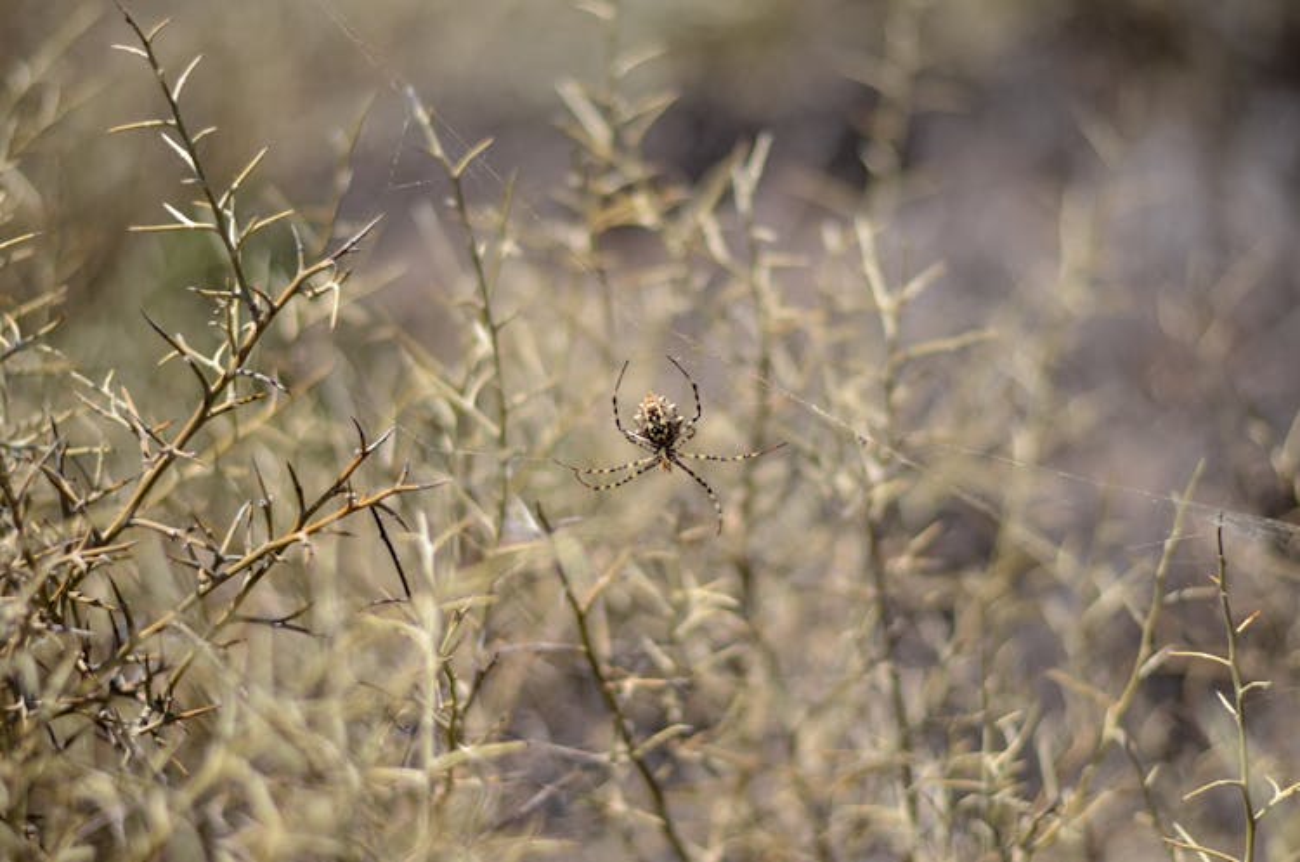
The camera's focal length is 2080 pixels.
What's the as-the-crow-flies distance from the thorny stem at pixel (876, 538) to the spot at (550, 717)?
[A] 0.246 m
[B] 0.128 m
B
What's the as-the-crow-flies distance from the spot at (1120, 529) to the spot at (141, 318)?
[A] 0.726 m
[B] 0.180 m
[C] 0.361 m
C
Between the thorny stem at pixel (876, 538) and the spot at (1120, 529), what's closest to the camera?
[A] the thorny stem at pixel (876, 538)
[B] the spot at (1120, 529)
A
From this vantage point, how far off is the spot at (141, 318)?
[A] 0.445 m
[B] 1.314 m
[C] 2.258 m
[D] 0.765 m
D
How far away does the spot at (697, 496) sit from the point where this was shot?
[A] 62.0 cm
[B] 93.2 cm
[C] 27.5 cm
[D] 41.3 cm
A
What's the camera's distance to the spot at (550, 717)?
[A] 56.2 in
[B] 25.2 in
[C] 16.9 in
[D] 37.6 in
B
